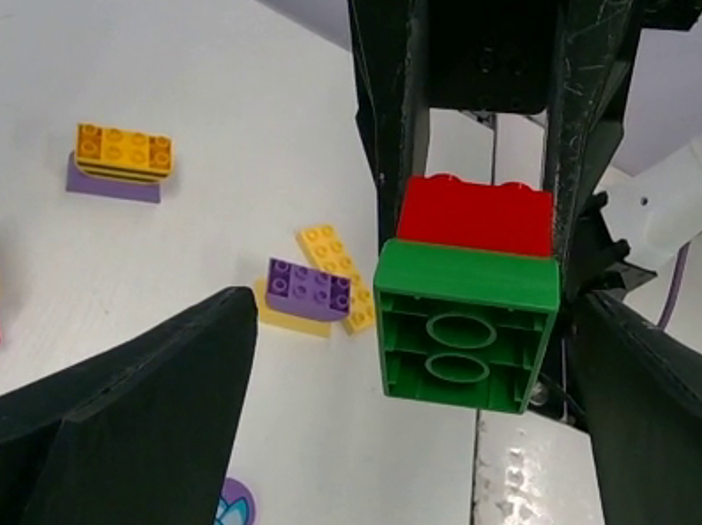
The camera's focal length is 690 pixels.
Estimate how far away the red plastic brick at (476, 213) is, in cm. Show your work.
Actual size ≈ 3.0 cm
Edge pixels: (404, 204), (552, 223)
Size in pixels = √((552 - 404)² + (223 - 204)²) = 149 px
Distance from the camera = focal length · actual size / size in pixels = 690 · 3.0 / 149 = 13.9 cm
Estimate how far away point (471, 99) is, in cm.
21.7
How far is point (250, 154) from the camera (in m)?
0.584
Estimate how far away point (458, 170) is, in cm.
72.3
